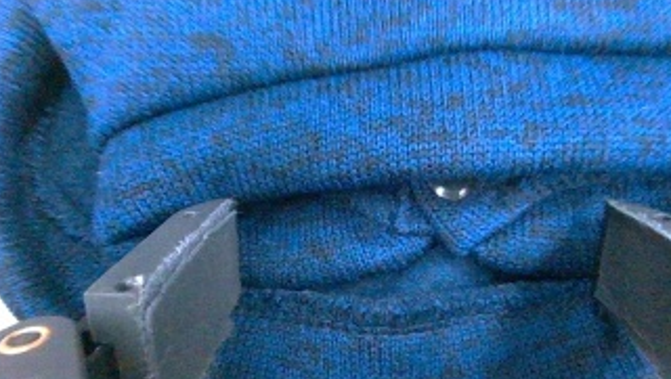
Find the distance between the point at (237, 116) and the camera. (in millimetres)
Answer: 88 mm
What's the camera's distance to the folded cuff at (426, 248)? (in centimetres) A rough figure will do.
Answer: 9 cm
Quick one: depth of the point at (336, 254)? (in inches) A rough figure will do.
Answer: 4 in
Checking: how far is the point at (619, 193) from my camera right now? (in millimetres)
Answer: 89 mm
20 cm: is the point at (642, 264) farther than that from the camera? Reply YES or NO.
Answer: NO
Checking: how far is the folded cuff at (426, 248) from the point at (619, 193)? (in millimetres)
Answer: 42 mm
